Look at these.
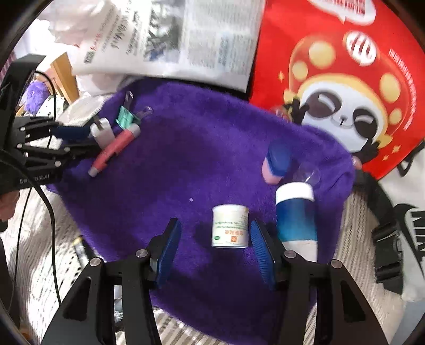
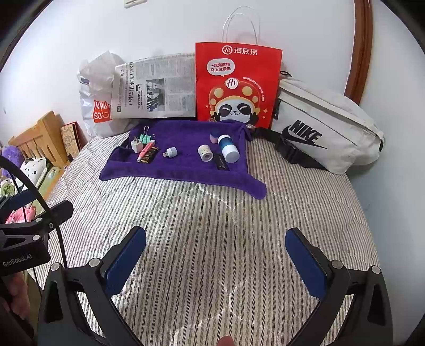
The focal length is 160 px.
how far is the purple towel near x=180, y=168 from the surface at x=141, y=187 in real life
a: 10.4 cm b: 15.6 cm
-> a
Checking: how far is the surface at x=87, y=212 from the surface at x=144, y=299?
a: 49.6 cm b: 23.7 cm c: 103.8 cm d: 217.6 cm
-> b
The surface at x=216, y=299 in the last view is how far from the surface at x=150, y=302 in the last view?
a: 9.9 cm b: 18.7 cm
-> a
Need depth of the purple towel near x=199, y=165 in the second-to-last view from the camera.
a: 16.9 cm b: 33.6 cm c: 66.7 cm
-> a
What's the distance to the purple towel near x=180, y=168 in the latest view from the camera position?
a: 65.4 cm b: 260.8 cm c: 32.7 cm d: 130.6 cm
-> c
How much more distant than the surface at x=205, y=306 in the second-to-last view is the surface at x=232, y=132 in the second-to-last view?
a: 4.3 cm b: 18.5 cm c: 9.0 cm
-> c
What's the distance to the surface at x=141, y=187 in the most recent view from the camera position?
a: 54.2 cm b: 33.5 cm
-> b
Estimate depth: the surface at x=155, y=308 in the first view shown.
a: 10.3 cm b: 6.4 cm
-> a
